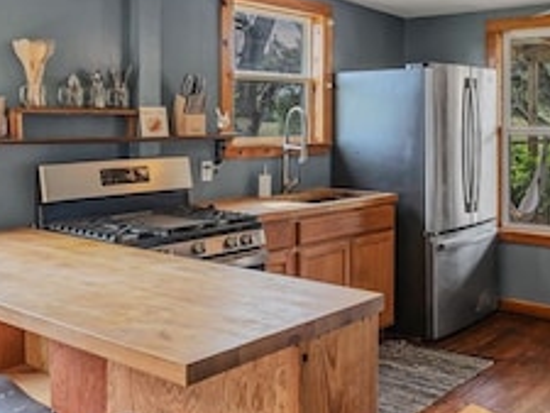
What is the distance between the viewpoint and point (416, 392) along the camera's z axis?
11.7ft

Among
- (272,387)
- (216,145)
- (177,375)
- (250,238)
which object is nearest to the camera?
(177,375)

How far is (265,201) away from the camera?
4183 millimetres

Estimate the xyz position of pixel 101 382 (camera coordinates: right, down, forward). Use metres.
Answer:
(-0.50, 0.52, 2.26)

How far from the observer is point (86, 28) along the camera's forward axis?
345 centimetres

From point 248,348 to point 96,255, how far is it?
1.24 meters

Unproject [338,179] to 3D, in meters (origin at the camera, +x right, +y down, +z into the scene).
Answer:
(0.47, -0.20, 4.80)

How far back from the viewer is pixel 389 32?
5218 mm

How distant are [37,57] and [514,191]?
11.2 ft

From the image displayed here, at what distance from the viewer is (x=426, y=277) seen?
4333 millimetres

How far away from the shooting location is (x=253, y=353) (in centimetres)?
153

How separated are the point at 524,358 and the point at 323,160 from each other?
186 centimetres

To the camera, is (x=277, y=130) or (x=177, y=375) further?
(x=277, y=130)

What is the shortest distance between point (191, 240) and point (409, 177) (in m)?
1.84

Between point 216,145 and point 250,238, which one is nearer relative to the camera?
point 250,238

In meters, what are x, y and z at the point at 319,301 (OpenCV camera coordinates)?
(0.13, 0.24, 1.82)

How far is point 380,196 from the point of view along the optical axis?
4.34 metres

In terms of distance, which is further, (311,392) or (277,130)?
(277,130)

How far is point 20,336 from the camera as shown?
322cm

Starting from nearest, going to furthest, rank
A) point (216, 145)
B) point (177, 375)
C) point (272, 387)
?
point (177, 375) → point (272, 387) → point (216, 145)

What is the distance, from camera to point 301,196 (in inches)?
174

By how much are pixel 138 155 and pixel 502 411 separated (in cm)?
223

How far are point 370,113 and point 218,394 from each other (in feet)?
9.72
